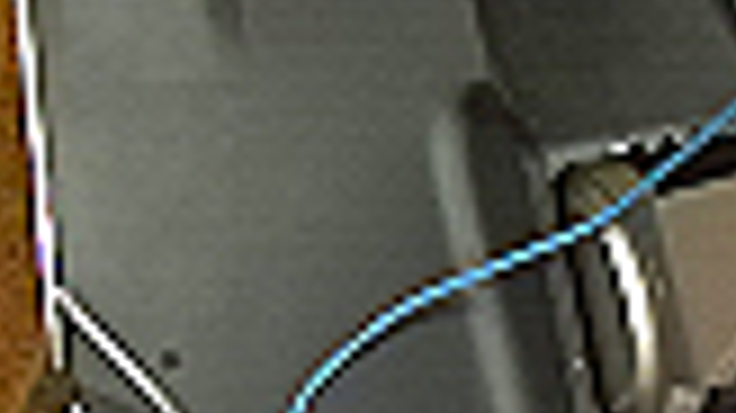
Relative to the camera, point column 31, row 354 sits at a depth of sixty-eight centimetres.
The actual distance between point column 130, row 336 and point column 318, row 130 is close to thirteen centimetres.
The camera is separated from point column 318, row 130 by forty-one centimetres.
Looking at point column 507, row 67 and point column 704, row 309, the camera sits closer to point column 704, row 309.
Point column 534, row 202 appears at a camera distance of thirty-eight centimetres.
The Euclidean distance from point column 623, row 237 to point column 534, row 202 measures five centimetres.
